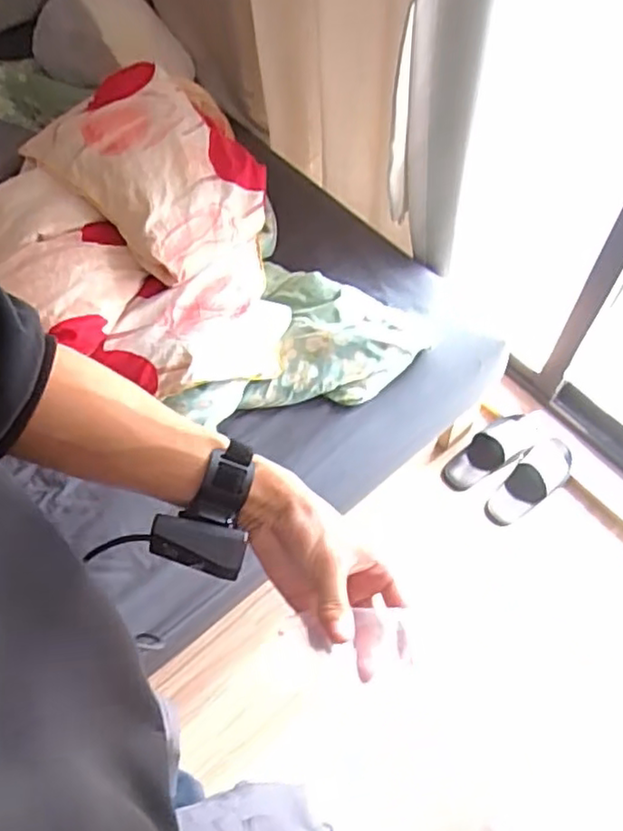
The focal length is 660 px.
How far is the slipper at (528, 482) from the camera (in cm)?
160.2
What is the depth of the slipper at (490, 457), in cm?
163.9
